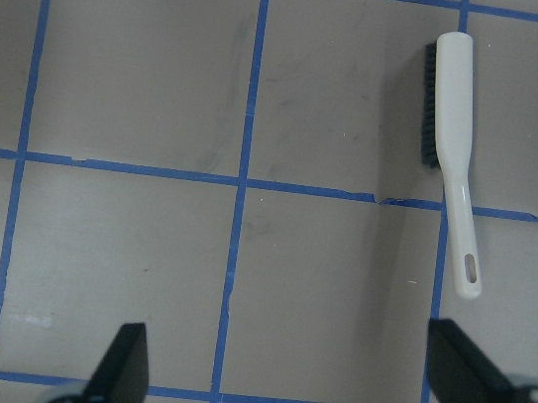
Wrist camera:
> Looking at this photo, what's the depth of the handle located at column 465, row 263 in centimeters?
About 45.8 centimetres.
> How long is the handle located at column 465, row 263 at its longest point in centimeters?
About 12.2 centimetres.
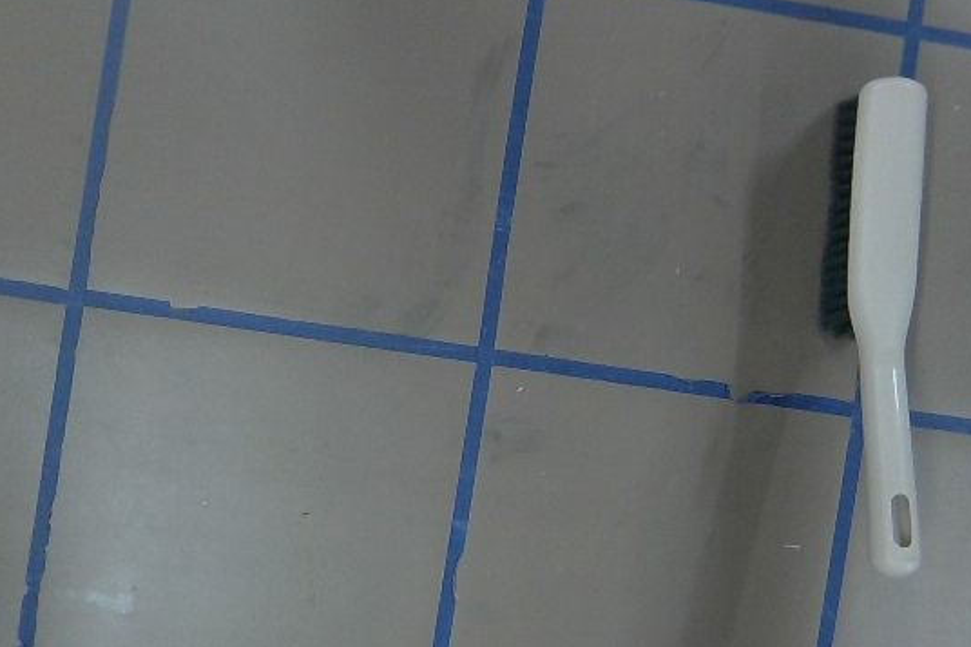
> Looking at this photo, what's the depth of the handle located at column 892, row 497 in centimeters?
About 45.3 centimetres.
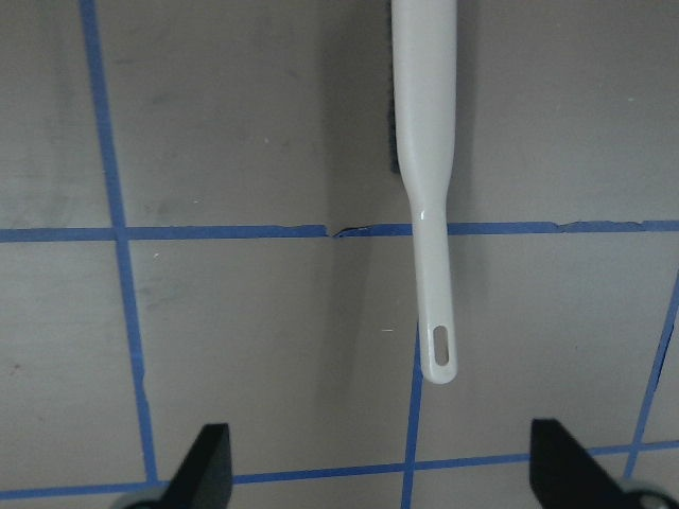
> Looking at this photo, what's the depth of the handle located at column 437, row 349 in centimeters?
About 34.1 centimetres.
